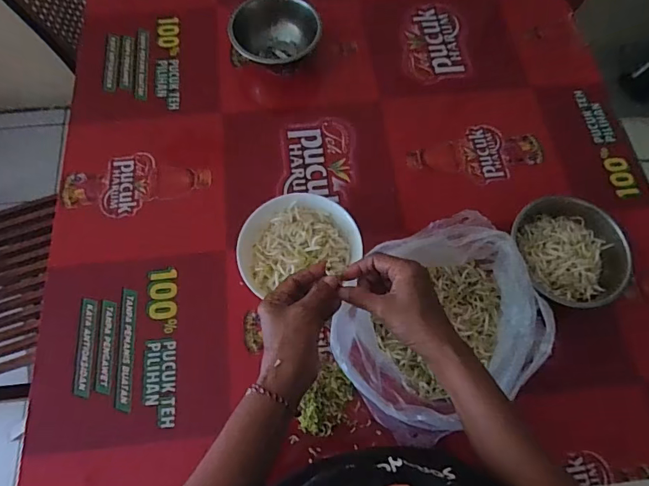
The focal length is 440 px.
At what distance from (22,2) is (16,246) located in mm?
497

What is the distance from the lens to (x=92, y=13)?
0.71 meters

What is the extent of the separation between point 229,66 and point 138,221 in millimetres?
285

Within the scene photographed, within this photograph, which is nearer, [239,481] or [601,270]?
[239,481]

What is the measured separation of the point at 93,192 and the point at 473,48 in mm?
617

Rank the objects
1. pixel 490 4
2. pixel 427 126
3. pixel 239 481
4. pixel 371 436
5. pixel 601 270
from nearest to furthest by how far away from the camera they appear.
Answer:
pixel 239 481 < pixel 371 436 < pixel 601 270 < pixel 427 126 < pixel 490 4

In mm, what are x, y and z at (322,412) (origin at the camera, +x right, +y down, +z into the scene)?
(-3, 188, 486)

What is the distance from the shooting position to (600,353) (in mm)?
523

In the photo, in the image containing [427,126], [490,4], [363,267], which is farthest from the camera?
[490,4]

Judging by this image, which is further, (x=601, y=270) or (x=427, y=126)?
(x=427, y=126)

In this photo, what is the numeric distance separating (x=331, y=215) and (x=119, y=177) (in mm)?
302

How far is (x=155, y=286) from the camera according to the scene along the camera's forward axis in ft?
1.78

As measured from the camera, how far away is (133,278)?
1.785 ft

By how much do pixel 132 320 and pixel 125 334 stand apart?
0.058 feet

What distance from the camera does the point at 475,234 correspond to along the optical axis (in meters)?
0.50

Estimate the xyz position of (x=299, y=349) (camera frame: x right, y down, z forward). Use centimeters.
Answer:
(-2.1, 9.0, 37.3)

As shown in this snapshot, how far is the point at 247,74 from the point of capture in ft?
2.27

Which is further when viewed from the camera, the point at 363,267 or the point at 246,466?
the point at 363,267

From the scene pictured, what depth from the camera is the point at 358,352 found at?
0.48 m

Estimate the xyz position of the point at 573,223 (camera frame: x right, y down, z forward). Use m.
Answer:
(0.310, -0.024, 0.546)

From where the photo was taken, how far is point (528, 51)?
0.70 meters

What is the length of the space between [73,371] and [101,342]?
4.7 cm

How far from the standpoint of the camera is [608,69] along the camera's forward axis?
1.75 meters
